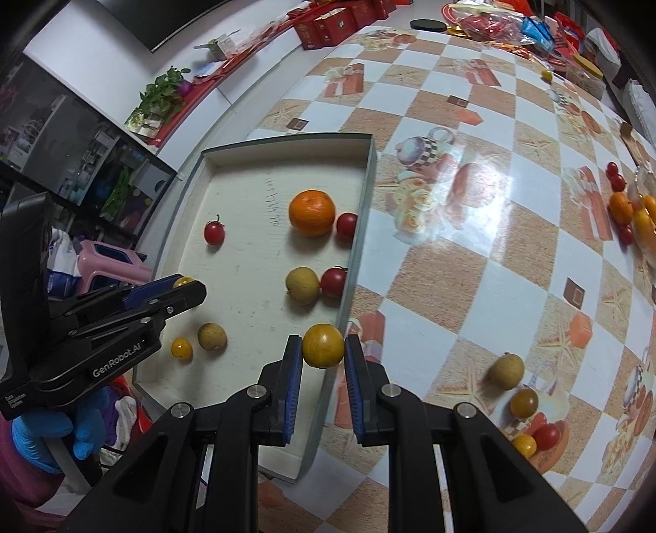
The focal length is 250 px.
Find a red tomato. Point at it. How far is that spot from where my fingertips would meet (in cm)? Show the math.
Where the fingertips would meet: at (323, 349), depth ≈ 12.9 cm
Red tomato: at (333, 280), depth ≈ 18.3 cm
Forward = object depth - fingertip depth = 18.3 - 12.9 = 5.4 cm
Right of the fingertips ≈ 0.7 cm
Down from the fingertips ≈ -3.6 cm
Total distance = √(forward² + right² + down²) = √(5.4² + 0.7² + (-3.6)²) = 6.5 cm
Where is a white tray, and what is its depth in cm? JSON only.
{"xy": [249, 182], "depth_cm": 25.8}
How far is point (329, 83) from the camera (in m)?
0.28
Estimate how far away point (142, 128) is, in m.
0.99
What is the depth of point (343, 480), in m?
0.16
